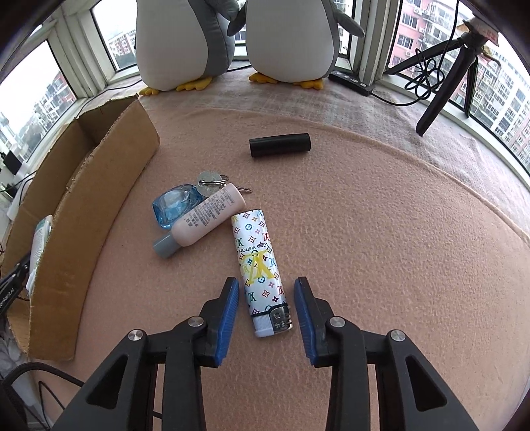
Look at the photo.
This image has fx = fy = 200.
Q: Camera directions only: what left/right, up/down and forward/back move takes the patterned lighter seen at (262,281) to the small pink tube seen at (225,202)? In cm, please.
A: 2.5 cm to the left, then 4.8 cm up, then 1.8 cm forward
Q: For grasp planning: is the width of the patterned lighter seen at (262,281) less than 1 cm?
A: no
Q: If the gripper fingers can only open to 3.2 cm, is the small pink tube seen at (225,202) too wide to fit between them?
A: no
